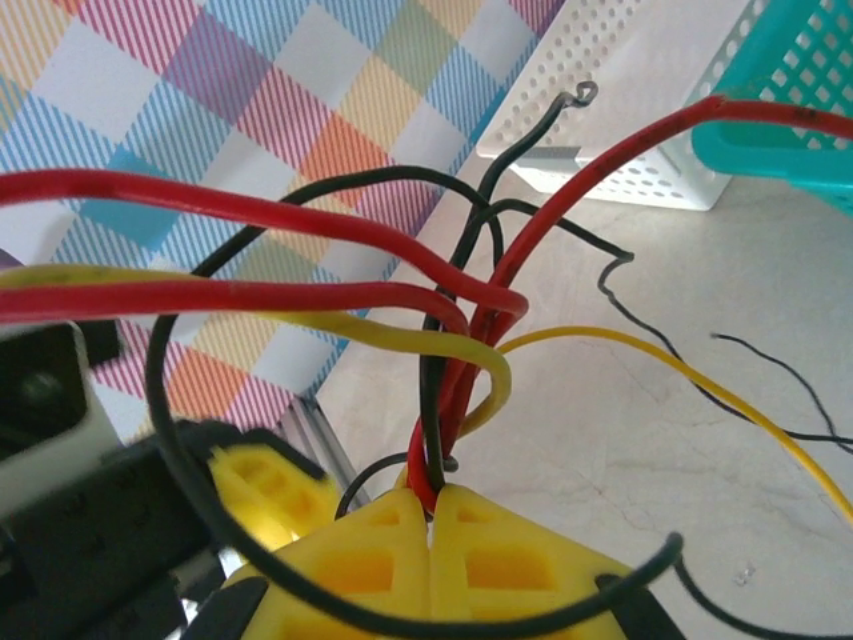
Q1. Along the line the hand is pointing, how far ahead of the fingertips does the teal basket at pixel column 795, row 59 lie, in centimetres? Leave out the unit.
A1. 22.2

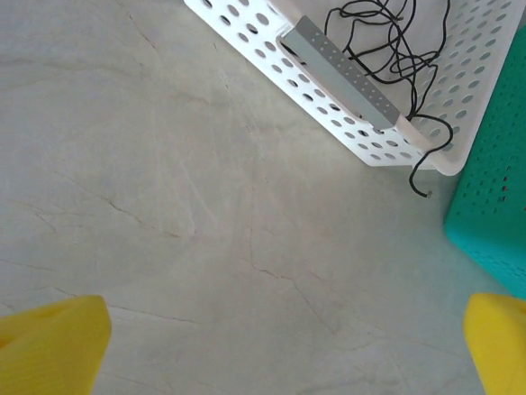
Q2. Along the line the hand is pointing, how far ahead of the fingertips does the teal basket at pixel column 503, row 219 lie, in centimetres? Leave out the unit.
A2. 16.8

